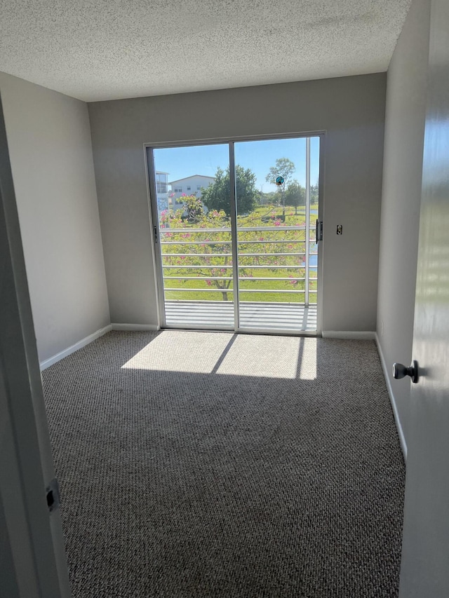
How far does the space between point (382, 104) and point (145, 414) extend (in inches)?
137

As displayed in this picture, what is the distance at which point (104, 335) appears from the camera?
15.7ft

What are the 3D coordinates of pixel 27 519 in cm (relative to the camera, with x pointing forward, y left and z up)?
(63, 31, -34)

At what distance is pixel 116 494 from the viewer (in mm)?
2121

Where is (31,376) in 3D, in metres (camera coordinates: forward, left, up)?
(0.64, 0.30, -0.12)

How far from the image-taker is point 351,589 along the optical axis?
1.54 metres

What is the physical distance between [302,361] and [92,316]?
240 centimetres

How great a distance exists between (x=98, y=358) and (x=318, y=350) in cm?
219

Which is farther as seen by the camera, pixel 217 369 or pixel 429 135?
pixel 217 369

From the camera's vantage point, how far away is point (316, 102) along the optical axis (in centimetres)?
398

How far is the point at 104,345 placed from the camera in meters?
4.44

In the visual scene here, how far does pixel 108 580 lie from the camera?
1.62 metres

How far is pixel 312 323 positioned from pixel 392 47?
2829 millimetres

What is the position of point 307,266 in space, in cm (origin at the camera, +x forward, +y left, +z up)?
(513, -105, 42)

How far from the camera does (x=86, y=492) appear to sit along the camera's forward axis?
2143 millimetres

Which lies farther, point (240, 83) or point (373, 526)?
point (240, 83)

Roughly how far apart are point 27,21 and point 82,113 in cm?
200

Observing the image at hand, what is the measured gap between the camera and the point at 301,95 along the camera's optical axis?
399 centimetres

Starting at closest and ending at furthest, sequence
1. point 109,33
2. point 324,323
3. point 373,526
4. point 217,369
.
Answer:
point 373,526, point 109,33, point 217,369, point 324,323

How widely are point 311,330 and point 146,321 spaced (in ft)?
6.39

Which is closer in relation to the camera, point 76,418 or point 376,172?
point 76,418

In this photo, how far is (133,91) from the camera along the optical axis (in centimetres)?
406

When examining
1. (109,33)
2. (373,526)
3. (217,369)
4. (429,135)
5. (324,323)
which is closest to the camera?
(429,135)
